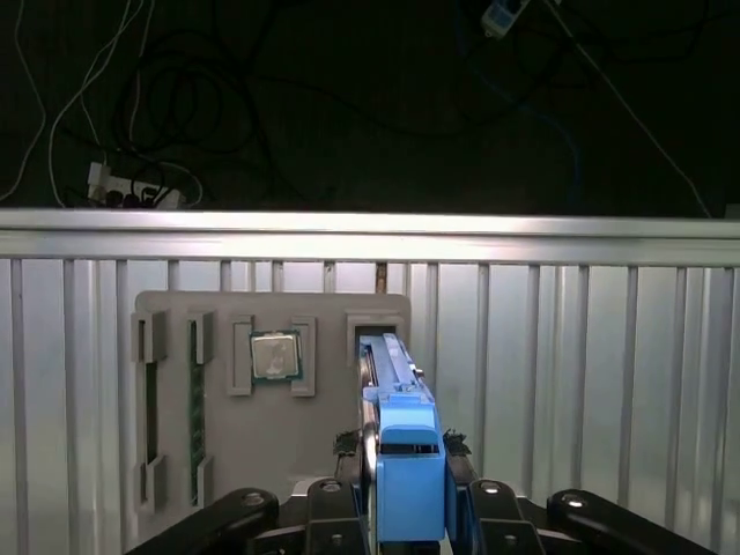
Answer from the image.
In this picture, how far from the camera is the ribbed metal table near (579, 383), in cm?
Looks like 36.1 centimetres.
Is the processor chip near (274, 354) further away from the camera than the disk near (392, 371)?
yes
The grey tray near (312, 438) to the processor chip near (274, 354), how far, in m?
About 0.074 metres, straight-line.
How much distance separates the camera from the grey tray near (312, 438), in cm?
I'd estimate 35.0 centimetres.
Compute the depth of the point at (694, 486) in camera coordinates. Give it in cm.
I'd estimate 36.7 centimetres.
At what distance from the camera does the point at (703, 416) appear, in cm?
The depth is 36.4 centimetres.
